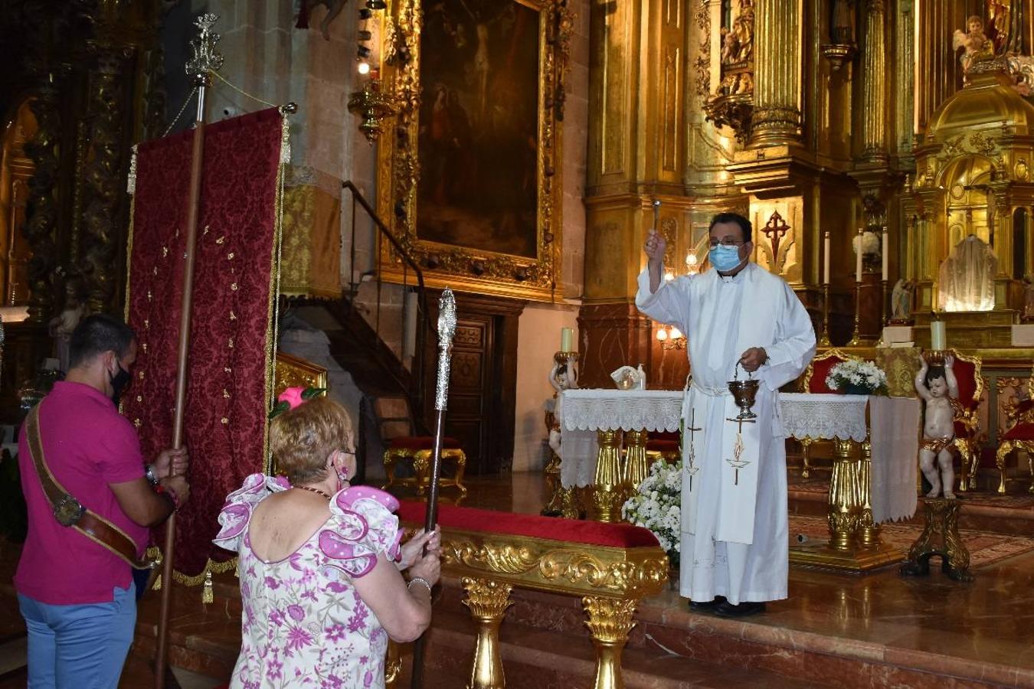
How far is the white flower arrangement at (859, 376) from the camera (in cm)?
683.6
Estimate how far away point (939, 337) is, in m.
7.254
